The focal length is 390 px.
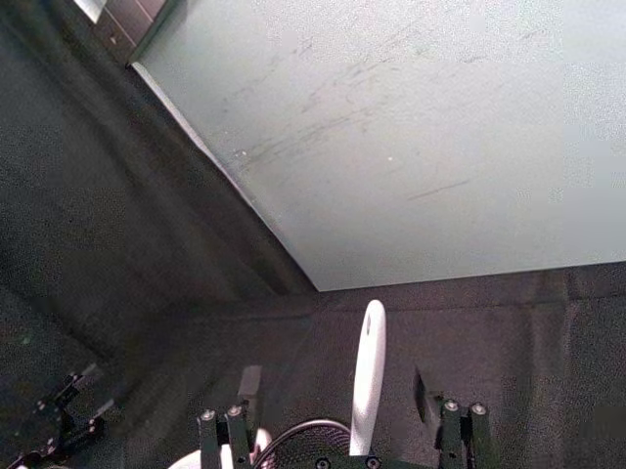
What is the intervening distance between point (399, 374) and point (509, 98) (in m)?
0.420

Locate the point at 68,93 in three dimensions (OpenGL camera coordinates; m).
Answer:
(-0.501, 0.293, -0.786)

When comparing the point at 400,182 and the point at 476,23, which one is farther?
the point at 400,182

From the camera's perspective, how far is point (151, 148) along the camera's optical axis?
2.825ft

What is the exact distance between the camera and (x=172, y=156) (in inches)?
34.56

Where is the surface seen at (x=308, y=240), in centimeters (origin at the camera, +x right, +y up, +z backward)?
(-1.0, -1.4, -96.1)

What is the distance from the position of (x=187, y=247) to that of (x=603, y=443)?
0.854 m

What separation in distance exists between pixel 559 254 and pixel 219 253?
729 mm

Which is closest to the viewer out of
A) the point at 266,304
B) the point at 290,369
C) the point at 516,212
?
the point at 290,369

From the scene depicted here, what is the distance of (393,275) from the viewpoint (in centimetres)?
89.8

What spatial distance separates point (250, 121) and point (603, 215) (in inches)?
25.39

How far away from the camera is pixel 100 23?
0.758 metres

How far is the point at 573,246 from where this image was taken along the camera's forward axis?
25.43 inches

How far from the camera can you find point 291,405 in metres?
0.415

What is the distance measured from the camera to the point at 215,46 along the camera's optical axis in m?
0.712

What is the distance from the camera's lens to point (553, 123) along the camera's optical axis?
0.536 meters

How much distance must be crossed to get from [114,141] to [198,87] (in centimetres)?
22.0

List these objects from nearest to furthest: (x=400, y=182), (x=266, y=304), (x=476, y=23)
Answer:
1. (x=476, y=23)
2. (x=266, y=304)
3. (x=400, y=182)

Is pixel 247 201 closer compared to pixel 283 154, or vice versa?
pixel 283 154

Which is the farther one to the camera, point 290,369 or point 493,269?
point 493,269

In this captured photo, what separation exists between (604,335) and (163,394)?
555 millimetres

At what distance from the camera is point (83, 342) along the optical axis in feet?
2.714

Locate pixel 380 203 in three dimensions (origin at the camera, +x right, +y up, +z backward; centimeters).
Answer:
(13.6, 6.4, -77.7)
